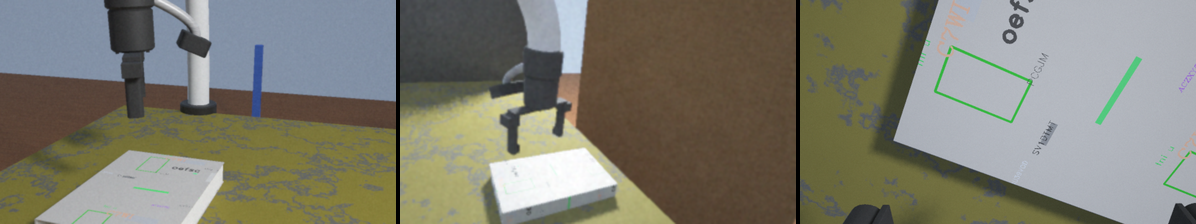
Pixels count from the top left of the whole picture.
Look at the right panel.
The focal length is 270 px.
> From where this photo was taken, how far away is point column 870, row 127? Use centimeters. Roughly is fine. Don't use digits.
twenty-three centimetres
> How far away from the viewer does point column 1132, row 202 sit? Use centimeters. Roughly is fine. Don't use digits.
twenty-one centimetres
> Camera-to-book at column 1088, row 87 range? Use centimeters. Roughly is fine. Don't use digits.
seventeen centimetres
